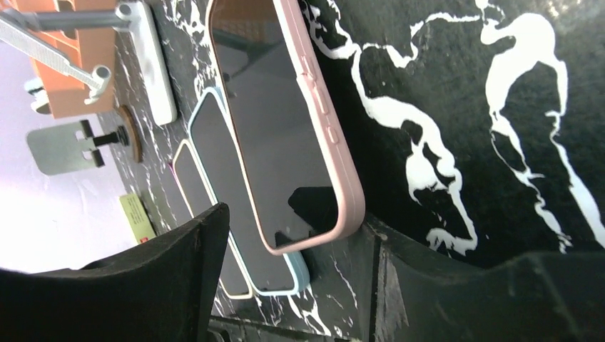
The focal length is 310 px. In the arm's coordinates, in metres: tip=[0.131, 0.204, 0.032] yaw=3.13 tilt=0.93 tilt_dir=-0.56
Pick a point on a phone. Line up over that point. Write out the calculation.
Phone: at (276, 272)
Where the gripper would land: (291, 208)
Offset right in the image ≈ -0.032 m
Offset up in the image ≈ -0.070 m
Image right, in the arm's axes = (cos(yaw), sin(yaw)) = (cos(3.13), sin(3.13)) = (-1.000, 0.012)
Image up, in the arm's axes = (-sin(yaw), cos(yaw)) = (-0.012, -1.000)
Move = offset right · image right + offset up · image up = -0.032 · (-1.000, 0.012) + (-0.070) · (-0.012, -1.000) = (0.033, 0.070) m
Goal = tip + move = (0.131, 0.204) + (0.033, 0.070) = (0.164, 0.274) m
Distance to move = √(0.033² + 0.070²) = 0.077 m
Lined up to begin with (within 0.02 m)? 0.077 ≥ 0.02, so no
